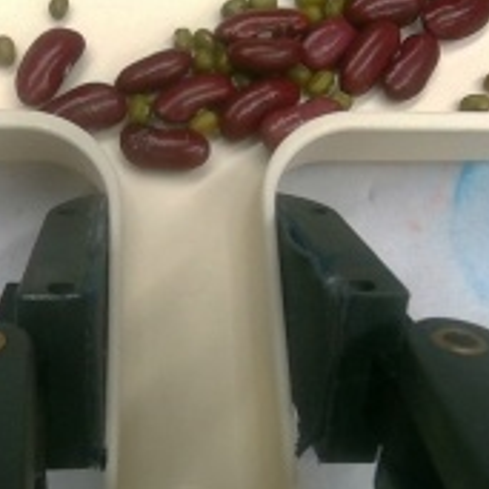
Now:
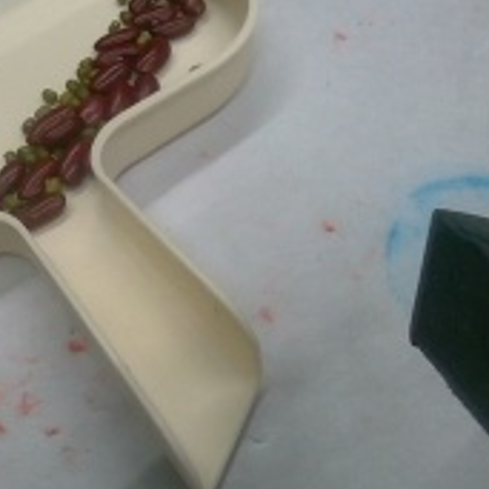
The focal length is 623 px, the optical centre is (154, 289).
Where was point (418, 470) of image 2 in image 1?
hidden
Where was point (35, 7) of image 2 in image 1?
out of view
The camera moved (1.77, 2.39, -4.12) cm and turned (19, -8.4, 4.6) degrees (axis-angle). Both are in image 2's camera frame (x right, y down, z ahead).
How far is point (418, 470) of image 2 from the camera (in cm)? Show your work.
Same point in image 1: hidden, so can't triangulate
Estimated depth: about 12.5 cm
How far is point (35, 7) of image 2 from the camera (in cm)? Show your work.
Same point in image 1: out of view, so can't triangulate
Estimated depth: about 22.1 cm
